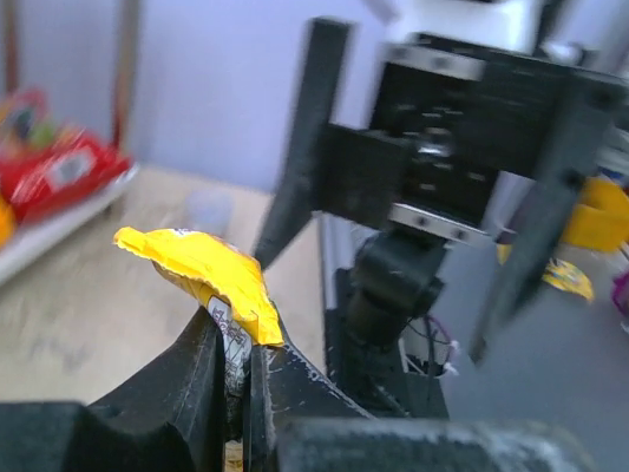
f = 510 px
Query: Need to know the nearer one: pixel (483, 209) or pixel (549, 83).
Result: pixel (549, 83)
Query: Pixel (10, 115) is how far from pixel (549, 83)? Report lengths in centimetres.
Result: roughly 51.2 cm
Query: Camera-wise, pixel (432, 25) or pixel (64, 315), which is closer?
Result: pixel (432, 25)
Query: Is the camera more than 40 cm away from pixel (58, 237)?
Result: yep
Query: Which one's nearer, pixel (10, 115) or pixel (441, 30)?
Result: pixel (441, 30)
